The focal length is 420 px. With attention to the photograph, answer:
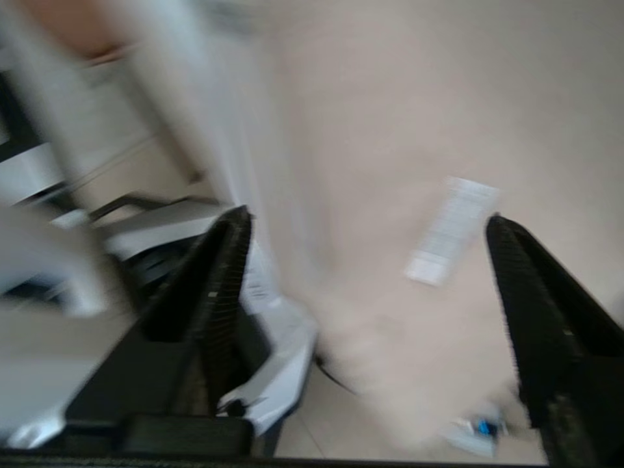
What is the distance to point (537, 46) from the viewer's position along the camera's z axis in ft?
0.962

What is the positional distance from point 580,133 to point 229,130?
24.4 centimetres

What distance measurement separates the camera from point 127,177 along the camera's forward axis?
1.154 meters

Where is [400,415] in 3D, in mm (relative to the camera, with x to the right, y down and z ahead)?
(53, 109, 248)

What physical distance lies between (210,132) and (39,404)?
276 mm

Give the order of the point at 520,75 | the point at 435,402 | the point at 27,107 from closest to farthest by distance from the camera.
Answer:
1. the point at 435,402
2. the point at 520,75
3. the point at 27,107

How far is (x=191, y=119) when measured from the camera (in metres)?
0.306

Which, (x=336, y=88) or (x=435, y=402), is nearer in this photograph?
(x=435, y=402)

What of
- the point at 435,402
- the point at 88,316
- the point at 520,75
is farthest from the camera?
the point at 88,316

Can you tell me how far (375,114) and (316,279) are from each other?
0.122m

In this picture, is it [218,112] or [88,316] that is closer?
[218,112]

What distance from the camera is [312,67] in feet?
0.993

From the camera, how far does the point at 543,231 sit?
0.264 m

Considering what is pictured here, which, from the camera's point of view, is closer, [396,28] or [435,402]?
[435,402]

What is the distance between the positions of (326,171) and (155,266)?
65.5cm

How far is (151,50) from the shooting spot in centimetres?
32.2

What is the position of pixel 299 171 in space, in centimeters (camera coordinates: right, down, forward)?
(-0.8, -4.2, 28.6)

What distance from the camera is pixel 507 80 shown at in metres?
0.289

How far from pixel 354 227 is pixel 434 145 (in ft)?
0.263

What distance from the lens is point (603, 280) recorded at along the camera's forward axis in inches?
9.98

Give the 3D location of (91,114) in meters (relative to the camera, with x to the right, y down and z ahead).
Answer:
(-0.620, -0.336, 1.205)

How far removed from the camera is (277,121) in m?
0.295
